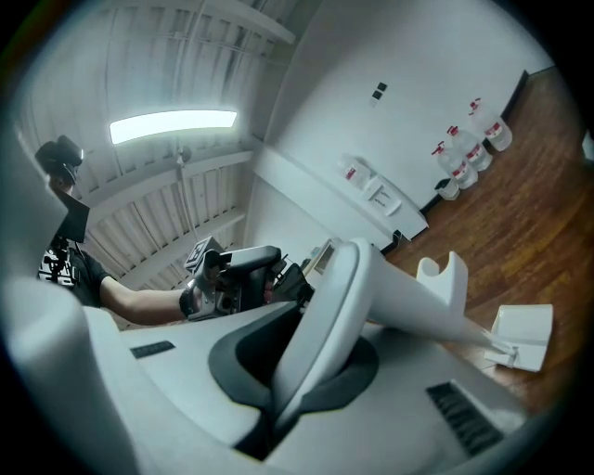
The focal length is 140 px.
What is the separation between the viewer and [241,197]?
10.369 ft

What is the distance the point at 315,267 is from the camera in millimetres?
3148

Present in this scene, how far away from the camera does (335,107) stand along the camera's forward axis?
1356 millimetres

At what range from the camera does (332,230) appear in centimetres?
211.7

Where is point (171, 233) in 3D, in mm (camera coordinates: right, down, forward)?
(-2418, -8, 2152)

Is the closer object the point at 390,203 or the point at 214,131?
the point at 390,203

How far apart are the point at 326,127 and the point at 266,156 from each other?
1028mm

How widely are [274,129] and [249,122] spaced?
563 mm

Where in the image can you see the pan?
(525, 335)

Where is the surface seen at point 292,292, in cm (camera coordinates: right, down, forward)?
(-4.3, 59.2, 133.9)

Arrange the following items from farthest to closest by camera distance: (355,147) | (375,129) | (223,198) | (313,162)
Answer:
(223,198), (313,162), (355,147), (375,129)

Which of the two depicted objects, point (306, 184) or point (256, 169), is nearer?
point (306, 184)

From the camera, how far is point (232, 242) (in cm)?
443.7

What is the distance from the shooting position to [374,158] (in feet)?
4.819

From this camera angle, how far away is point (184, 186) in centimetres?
145.4

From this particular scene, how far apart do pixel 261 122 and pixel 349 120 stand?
1423mm

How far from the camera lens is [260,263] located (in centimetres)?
20.2

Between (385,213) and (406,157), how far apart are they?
0.728 meters
